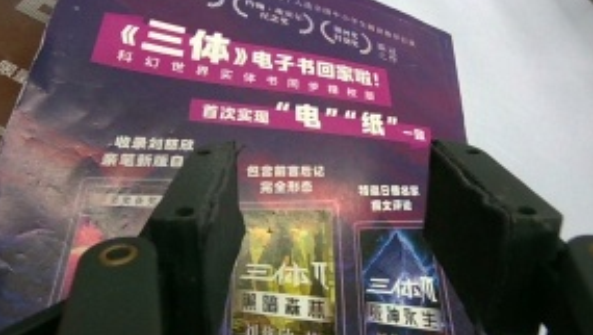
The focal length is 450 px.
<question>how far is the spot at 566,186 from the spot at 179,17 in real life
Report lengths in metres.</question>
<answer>Looks like 0.231 metres.</answer>
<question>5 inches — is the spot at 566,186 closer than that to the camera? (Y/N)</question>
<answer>N.</answer>
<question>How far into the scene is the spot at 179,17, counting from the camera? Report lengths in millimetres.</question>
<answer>It's roughly 180 millimetres from the lens.</answer>
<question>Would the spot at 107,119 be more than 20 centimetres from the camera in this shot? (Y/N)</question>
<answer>N.</answer>
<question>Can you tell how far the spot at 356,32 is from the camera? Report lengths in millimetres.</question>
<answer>Estimated at 227 millimetres.</answer>
